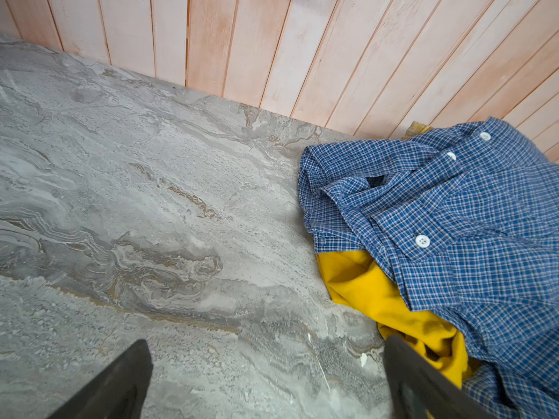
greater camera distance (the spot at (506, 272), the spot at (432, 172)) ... the spot at (432, 172)
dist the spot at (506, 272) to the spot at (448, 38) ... 360 millimeters
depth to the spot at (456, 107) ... 492 millimeters
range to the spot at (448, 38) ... 401 millimeters
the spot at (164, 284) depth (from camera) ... 215 millimeters
